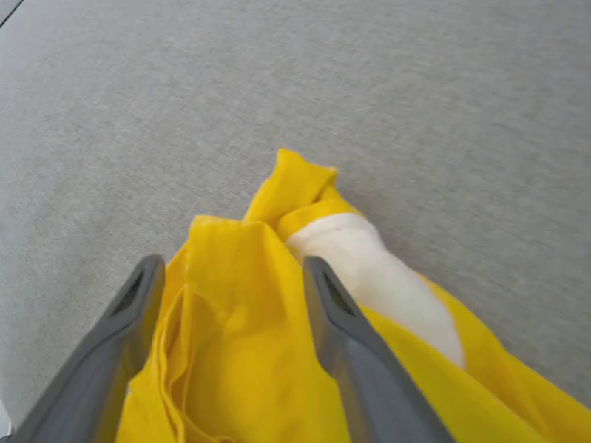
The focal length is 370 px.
- farther from lens, point 117,38 or point 559,168: point 117,38
- point 146,310 or point 279,100 in front: point 146,310
- point 500,275 depth from viewpoint: 14.2 cm
- camera-to-point 25,369 distance: 19.2 cm
- distance between point 500,275 and point 117,38: 30.1 cm
- point 6,312 distance from lens: 21.0 cm
